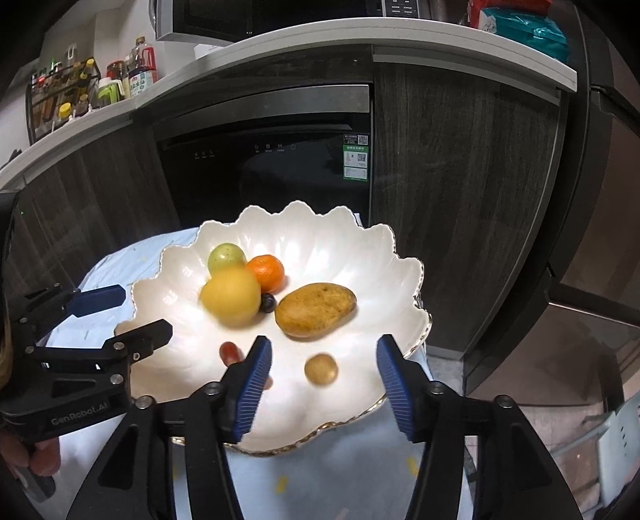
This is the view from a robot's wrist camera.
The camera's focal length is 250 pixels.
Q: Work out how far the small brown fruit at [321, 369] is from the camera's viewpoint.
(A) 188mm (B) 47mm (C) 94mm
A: (A)
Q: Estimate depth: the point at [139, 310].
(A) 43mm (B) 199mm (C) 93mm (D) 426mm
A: (B)
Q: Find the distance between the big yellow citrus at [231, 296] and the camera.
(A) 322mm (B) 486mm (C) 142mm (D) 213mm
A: (D)
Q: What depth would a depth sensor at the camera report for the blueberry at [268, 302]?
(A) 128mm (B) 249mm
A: (B)
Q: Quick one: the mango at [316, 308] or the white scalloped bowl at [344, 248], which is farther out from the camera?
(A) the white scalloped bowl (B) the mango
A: (A)
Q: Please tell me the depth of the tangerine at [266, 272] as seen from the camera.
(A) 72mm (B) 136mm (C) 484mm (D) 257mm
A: (D)
